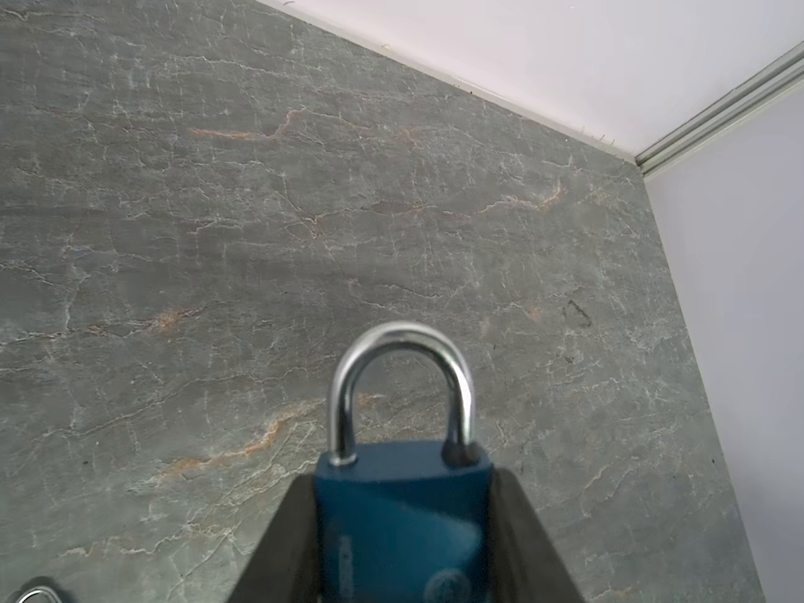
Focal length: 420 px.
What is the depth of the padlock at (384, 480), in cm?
8.7
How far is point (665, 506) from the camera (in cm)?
47.8
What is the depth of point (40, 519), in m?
0.252
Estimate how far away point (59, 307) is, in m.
0.294
